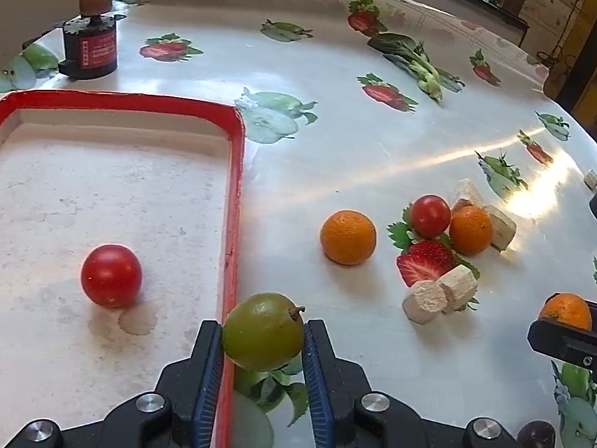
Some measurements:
Input: To get the red tomato at (113, 271) sliding toward the small green fruit at (264, 328), which side of it do I hit, left or right, camera view?
Output: left
Input: Which way do you tap the red tomato at (113, 271), left or right in this view, to open the gap between it and the small green fruit at (264, 328)?
Output: left
Input: Switching sharp focus from the red tomato at (113, 271) to the small green fruit at (264, 328), should the focus distance move nearer or farther?
Output: nearer
